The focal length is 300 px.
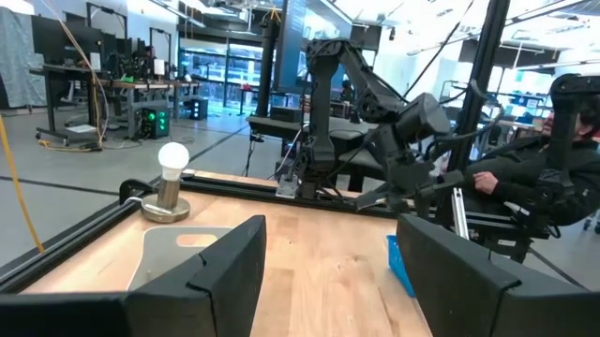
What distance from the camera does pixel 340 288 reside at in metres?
0.487

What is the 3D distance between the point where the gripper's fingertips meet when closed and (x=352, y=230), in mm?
603

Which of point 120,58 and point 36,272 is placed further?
point 120,58

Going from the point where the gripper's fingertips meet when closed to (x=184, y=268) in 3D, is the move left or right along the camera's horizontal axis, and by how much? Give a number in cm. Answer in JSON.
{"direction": "left", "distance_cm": 3.6}

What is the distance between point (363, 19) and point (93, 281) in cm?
556.8

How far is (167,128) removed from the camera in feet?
16.549

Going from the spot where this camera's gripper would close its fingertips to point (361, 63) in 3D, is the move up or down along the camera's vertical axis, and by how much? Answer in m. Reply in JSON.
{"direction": "up", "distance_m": 0.245}

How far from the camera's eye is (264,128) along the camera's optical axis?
1.266m

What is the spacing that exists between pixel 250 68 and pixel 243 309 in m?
5.906

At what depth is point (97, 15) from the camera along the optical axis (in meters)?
4.666

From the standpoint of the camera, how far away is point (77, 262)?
1.505 feet

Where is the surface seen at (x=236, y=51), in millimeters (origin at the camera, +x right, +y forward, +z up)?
(-1201, 5531, 2195)

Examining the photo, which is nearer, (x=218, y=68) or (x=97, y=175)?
(x=97, y=175)

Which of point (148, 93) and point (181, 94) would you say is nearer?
point (148, 93)

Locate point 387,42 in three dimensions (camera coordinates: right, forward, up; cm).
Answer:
(145.6, 515.8, 221.0)

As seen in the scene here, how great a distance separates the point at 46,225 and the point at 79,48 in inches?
116.07

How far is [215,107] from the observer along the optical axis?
5.831 meters

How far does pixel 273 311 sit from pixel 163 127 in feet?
16.928

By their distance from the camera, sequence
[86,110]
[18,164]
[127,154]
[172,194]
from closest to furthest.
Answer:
[172,194] < [18,164] < [127,154] < [86,110]

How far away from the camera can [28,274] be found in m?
0.402

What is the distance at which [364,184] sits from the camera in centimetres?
112.2

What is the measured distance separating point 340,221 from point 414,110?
33.6 cm

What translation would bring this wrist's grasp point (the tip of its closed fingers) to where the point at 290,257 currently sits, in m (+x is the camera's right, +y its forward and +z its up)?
(-0.032, 0.442, -0.138)

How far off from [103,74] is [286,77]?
428.9cm

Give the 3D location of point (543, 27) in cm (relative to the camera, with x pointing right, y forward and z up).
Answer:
(385.9, 480.8, 231.3)

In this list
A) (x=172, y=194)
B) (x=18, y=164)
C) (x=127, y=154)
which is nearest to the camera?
(x=172, y=194)

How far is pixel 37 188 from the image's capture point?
2642 millimetres
